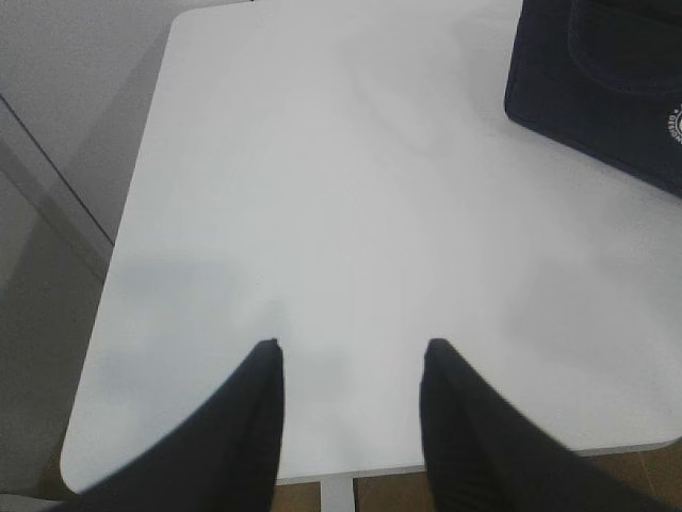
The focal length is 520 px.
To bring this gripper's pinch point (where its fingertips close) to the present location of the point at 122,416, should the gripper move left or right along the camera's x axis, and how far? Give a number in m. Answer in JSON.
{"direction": "left", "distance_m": 0.145}

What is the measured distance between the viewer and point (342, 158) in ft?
1.539

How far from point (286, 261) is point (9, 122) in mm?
496

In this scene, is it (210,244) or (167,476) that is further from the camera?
(210,244)

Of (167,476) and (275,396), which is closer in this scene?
(167,476)

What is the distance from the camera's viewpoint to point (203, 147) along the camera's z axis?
0.497 metres

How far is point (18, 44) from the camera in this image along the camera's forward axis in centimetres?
62.4

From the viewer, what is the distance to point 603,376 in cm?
32.7

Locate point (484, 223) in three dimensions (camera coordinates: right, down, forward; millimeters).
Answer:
(112, -12, 409)

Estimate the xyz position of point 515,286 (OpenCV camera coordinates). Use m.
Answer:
(0.123, 0.034, 0.372)

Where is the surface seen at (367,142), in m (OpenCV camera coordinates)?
(0.024, -0.088, 0.479)

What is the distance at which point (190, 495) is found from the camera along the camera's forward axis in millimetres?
64

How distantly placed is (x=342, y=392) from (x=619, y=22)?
31.1 centimetres

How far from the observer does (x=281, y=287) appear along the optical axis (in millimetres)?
391

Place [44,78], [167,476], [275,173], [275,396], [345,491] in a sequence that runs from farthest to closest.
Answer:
1. [44,78]
2. [275,173]
3. [345,491]
4. [275,396]
5. [167,476]

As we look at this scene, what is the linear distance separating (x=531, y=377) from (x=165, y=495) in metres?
0.307

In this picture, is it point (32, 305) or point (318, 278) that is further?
point (32, 305)

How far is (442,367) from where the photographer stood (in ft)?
0.329

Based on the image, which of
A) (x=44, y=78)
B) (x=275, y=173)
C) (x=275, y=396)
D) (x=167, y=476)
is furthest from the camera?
(x=44, y=78)

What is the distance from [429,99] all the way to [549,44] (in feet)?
0.428

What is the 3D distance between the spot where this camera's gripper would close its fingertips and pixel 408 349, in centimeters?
23.8

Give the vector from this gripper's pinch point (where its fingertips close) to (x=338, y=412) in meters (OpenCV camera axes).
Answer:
(-0.004, 0.073, 0.210)

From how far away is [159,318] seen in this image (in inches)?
15.20

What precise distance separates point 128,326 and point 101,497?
1.135 feet

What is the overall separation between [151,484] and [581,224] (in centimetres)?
39.3

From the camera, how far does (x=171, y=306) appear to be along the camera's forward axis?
0.391 m

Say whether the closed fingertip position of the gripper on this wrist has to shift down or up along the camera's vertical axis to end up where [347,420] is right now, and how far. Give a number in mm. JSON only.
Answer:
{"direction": "down", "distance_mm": 77}
